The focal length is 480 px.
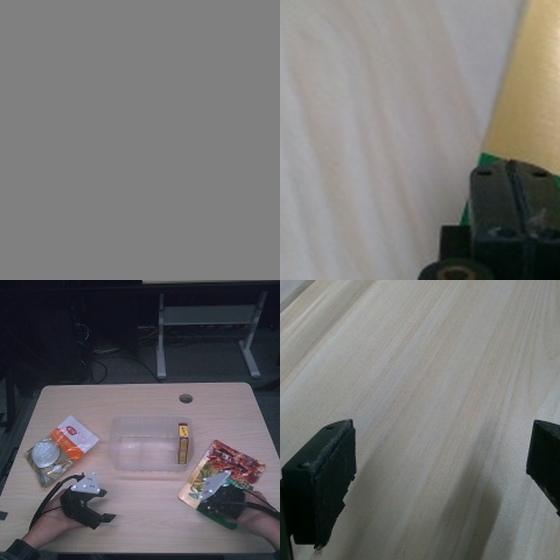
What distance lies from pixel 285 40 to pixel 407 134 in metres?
0.040

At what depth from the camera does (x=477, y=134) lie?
0.119 metres

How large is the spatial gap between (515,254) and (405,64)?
2.61 inches

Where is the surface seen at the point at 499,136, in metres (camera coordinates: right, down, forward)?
(0.021, -0.001, 0.121)

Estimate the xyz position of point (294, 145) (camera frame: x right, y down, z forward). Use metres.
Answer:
(-0.031, 0.002, 0.120)

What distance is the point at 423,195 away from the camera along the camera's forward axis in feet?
0.382

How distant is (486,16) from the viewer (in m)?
0.127

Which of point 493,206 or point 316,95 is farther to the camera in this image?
point 316,95

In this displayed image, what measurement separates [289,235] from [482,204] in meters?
0.054

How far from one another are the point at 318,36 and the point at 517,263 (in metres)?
0.082

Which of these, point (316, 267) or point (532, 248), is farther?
point (316, 267)

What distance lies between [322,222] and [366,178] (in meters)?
0.015

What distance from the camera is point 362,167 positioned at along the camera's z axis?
0.389 ft

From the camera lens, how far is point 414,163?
0.388 feet

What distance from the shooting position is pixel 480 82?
12.3 centimetres

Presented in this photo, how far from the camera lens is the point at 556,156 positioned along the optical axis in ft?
0.359

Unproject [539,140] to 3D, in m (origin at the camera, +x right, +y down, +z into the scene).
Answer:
(0.030, 0.000, 0.116)

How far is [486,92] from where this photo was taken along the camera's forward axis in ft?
0.400

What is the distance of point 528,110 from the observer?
123 mm

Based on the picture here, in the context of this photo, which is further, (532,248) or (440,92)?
(440,92)

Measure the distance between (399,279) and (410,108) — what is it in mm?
42
